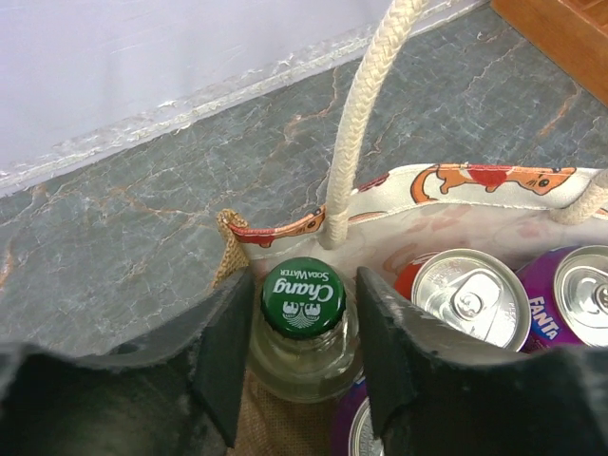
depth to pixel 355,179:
33 cm
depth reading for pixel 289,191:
32 cm
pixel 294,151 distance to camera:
34 cm
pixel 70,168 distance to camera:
33 cm
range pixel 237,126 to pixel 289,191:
9 cm
